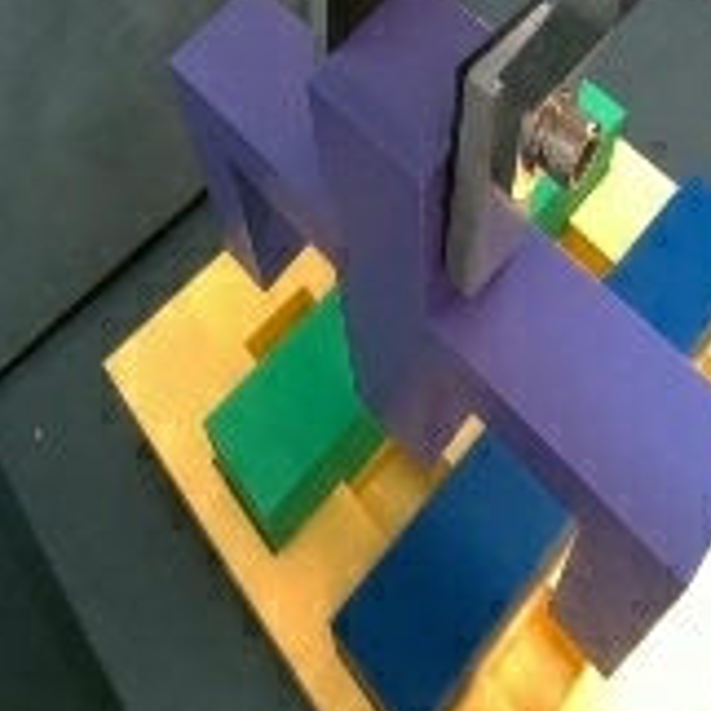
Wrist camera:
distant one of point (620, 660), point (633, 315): point (620, 660)
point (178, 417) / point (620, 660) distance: 18cm
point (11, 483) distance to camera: 33cm
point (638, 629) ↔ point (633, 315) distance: 6cm
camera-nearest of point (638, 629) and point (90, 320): point (638, 629)
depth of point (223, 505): 26cm
